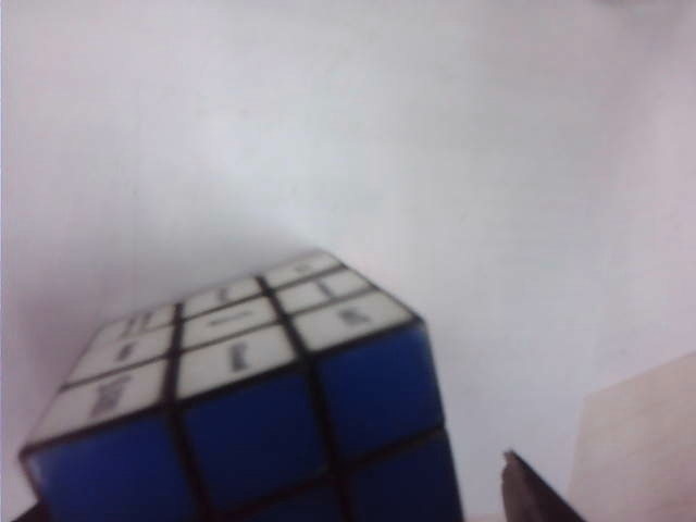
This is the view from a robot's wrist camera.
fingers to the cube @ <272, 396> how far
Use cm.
Approximately 3.2 cm.
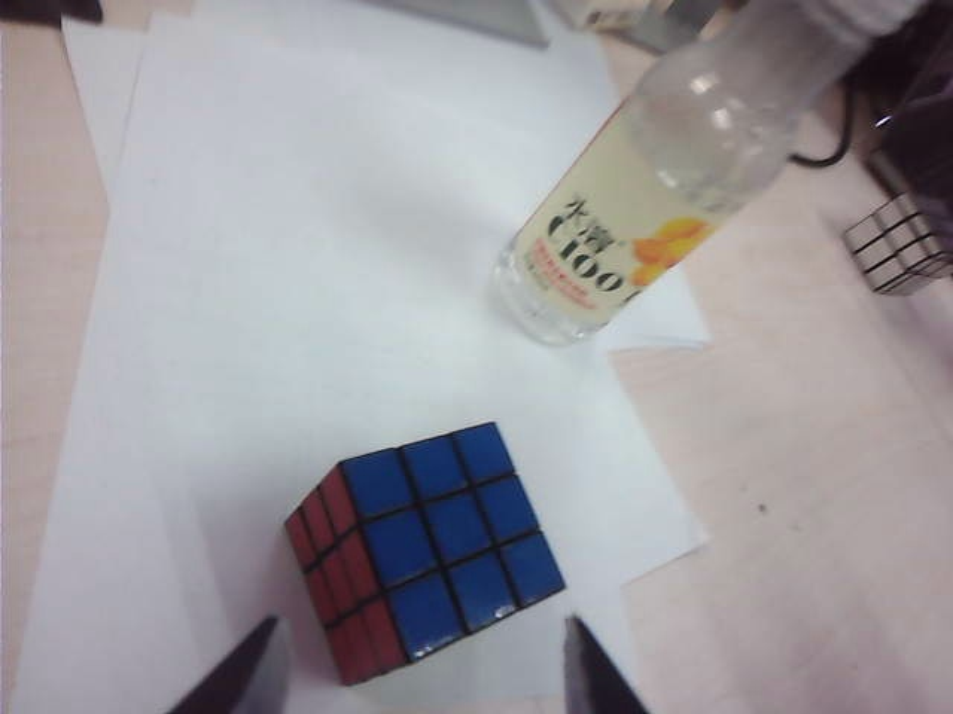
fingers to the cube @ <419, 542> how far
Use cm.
Approximately 9.6 cm.
